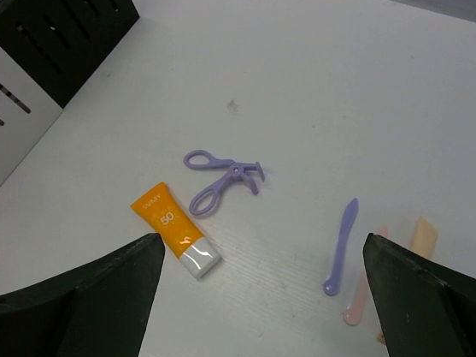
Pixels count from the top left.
> To blur out the tube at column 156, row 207 for privacy, which half of the image should I blur, right or left?
left
> When the tube is dragged toward the photo's centre, which side of it trails, left or right?
left
> Which way, left or right, should a helper shove the smooth white cap at column 200, row 257, as seen by the camera, so the gap between it and the gripper shrinks?
right
